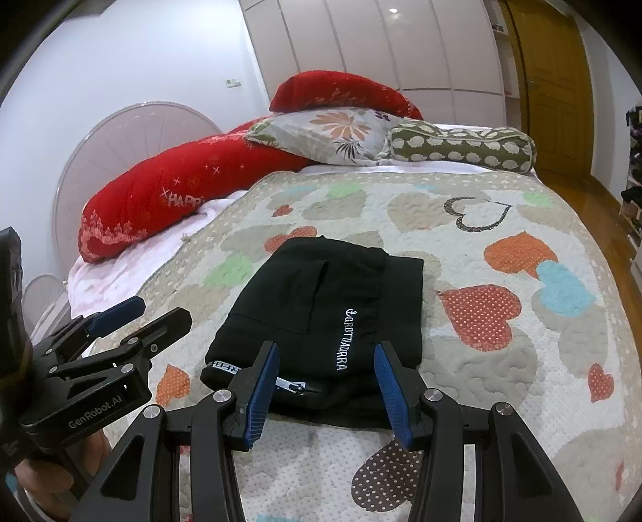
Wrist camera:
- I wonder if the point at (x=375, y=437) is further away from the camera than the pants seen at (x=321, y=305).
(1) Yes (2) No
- (2)
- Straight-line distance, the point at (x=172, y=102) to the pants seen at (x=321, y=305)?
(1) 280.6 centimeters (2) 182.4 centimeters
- (2)
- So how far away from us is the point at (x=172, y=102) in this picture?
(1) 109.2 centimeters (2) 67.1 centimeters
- (1)
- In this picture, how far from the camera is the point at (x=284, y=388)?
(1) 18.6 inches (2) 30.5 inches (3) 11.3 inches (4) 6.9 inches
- (4)
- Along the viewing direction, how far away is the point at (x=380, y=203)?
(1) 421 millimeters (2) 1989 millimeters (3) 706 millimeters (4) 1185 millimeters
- (1)
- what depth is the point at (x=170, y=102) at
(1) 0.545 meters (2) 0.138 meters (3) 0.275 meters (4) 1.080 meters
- (4)
